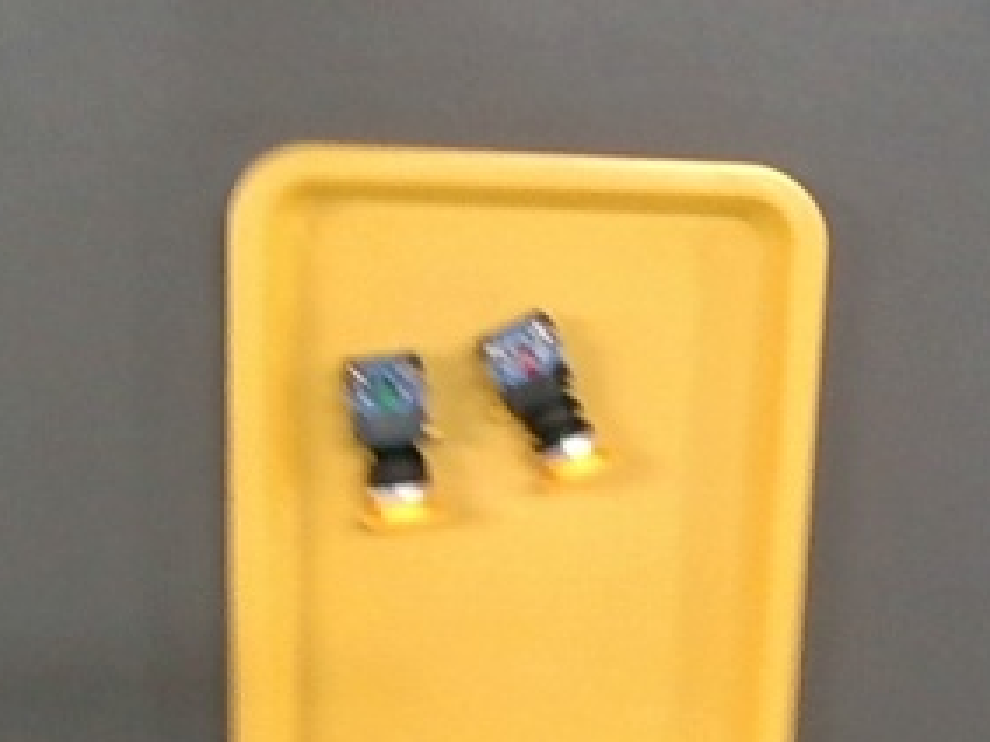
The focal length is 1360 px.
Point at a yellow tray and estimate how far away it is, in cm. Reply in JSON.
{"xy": [554, 670], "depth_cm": 67.4}
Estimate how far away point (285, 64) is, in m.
0.613
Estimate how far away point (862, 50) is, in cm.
61.9
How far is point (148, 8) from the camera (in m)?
0.606
